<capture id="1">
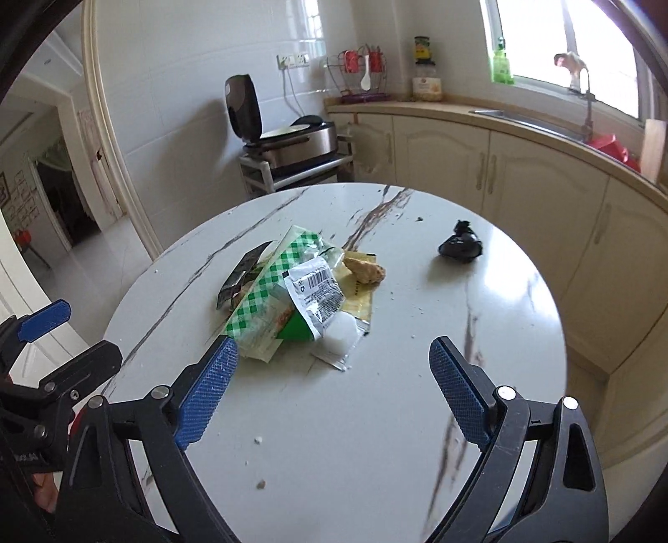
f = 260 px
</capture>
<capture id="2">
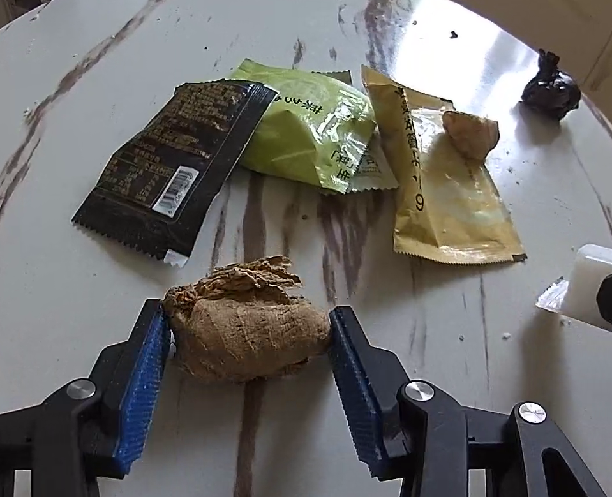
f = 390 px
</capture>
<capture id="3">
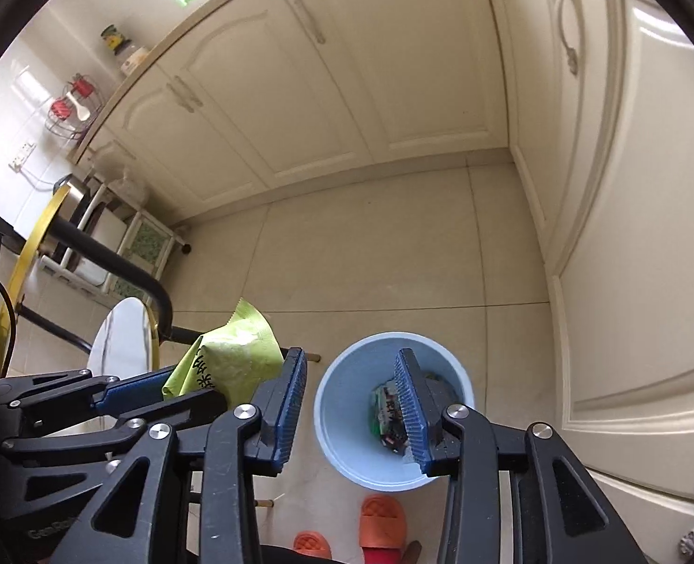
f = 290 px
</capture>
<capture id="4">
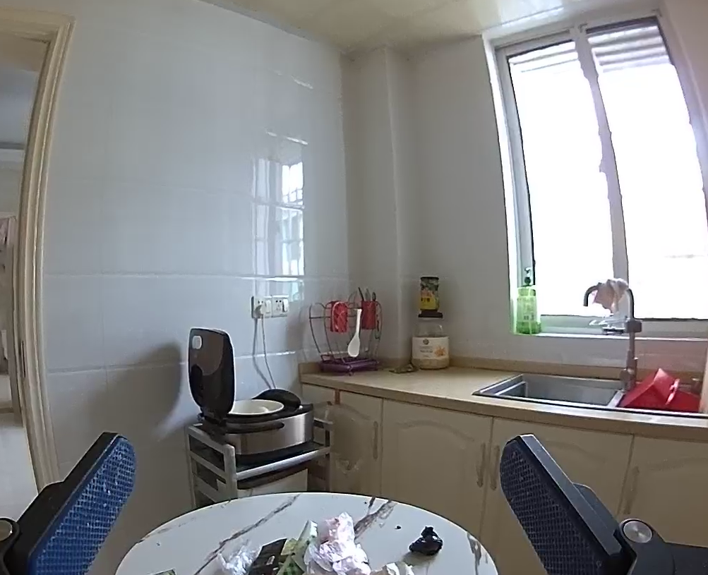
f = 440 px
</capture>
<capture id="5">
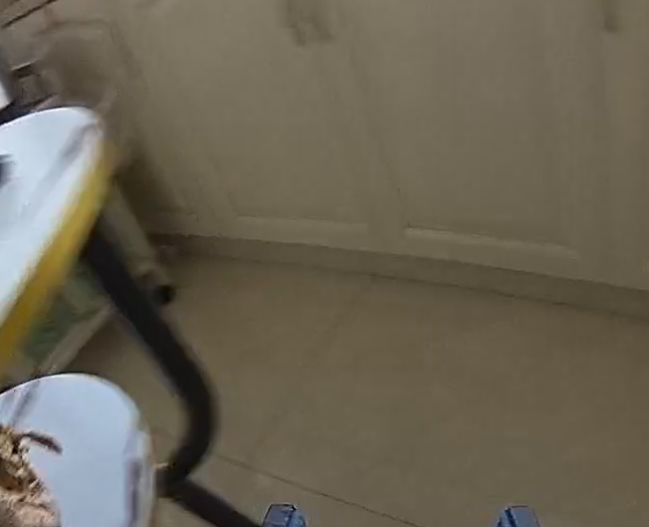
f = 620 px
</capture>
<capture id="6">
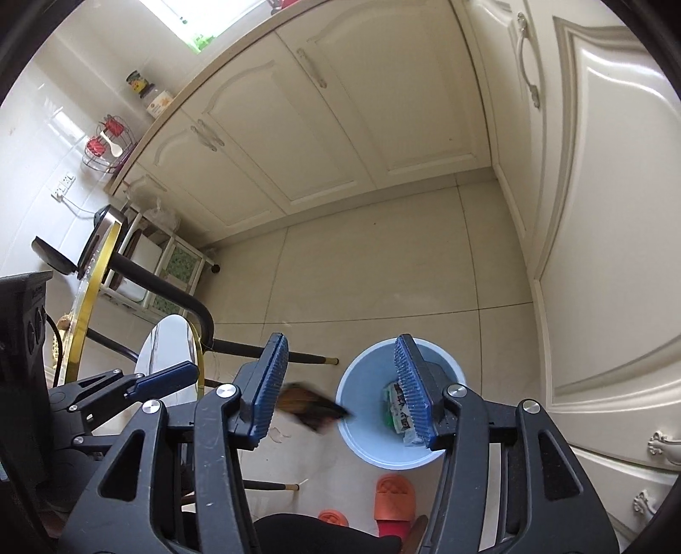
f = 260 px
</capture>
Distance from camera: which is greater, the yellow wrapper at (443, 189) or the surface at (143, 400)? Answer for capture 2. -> The yellow wrapper at (443, 189), it's more distant.
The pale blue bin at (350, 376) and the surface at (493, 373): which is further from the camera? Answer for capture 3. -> Looks like the surface at (493, 373).
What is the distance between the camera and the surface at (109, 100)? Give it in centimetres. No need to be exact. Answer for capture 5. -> Somewhere near 122 cm.
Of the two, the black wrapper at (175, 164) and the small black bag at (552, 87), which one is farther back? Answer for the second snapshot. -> The small black bag is the farther one.
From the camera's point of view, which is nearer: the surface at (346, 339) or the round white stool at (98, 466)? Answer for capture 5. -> I'd say the round white stool at (98, 466).
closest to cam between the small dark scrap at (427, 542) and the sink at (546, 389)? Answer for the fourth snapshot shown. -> Going with the small dark scrap.
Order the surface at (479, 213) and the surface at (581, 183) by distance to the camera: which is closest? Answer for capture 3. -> Should be the surface at (581, 183).
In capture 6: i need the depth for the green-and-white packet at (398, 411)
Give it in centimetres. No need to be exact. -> It's roughly 56 cm from the lens.
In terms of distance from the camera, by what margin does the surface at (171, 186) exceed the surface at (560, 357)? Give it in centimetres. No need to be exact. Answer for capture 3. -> Just about 61 cm.
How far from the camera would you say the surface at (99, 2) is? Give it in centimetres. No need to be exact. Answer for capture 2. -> About 24 cm.
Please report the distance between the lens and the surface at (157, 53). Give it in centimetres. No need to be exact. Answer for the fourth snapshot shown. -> The camera is 133 cm from the surface at (157, 53).
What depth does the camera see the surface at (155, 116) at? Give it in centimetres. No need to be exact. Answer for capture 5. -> It's roughly 123 cm from the lens.
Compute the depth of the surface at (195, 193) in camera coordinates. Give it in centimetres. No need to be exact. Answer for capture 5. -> I'd say 134 cm.
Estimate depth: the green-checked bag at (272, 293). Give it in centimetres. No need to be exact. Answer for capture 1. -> The depth is 20 cm.
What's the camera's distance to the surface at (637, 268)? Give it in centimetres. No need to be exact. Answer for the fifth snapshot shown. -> The camera is 88 cm from the surface at (637, 268).
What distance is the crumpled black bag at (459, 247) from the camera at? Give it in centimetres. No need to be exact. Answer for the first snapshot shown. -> Close to 24 cm.
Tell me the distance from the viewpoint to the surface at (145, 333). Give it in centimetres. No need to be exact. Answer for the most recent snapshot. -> The depth is 116 cm.
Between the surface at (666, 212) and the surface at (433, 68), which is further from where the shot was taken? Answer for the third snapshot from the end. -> Probably the surface at (433, 68).
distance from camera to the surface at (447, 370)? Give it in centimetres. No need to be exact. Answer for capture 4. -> That's 178 cm.
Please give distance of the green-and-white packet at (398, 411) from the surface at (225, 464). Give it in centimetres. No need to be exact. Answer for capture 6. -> About 61 cm, straight-line.
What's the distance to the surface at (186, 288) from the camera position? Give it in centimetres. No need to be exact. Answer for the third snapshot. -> I'd estimate 115 cm.
